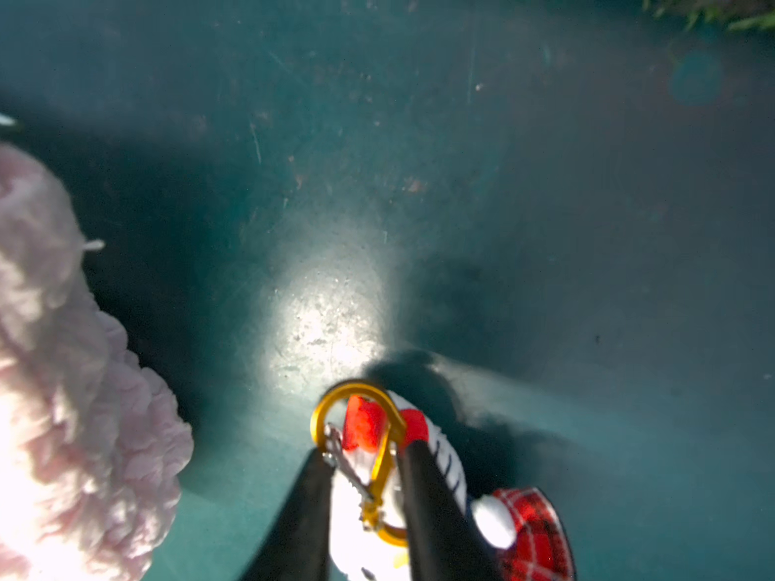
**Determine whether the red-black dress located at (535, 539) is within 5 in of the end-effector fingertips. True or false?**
True

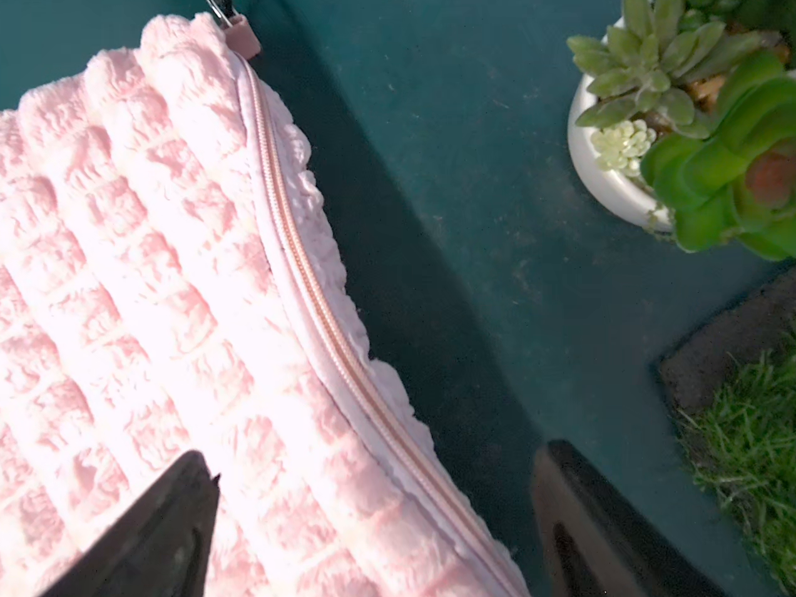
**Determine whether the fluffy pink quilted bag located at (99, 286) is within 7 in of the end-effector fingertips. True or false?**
True

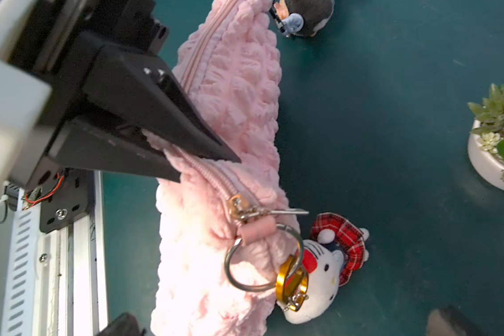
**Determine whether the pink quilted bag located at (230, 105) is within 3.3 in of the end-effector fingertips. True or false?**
False

